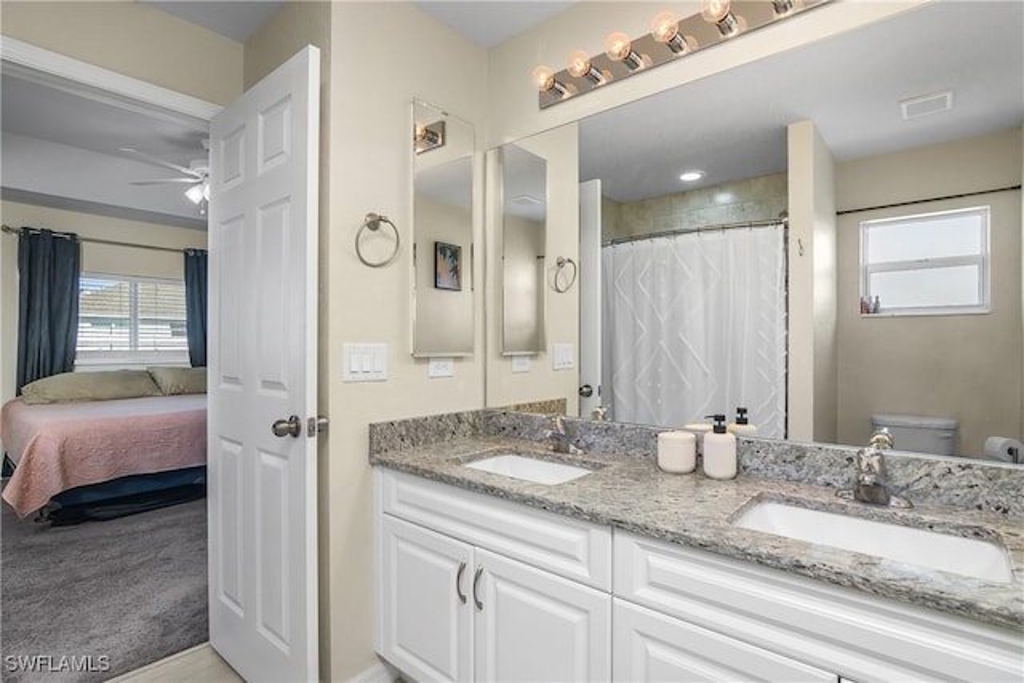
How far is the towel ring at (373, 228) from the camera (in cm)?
174.9
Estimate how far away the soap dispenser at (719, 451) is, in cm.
143.0
